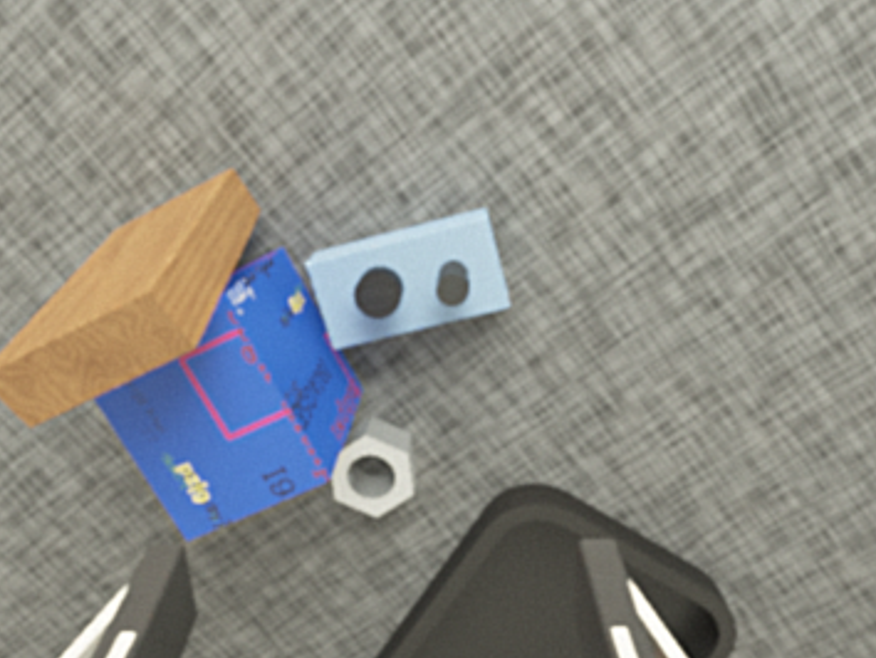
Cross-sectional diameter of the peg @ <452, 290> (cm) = 1.2
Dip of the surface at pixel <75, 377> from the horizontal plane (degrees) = 13
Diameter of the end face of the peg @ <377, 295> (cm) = 1.8
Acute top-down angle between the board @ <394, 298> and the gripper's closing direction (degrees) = 15
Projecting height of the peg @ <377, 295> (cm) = 0.9
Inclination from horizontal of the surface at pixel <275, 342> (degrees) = 90
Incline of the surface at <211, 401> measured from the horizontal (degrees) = 0
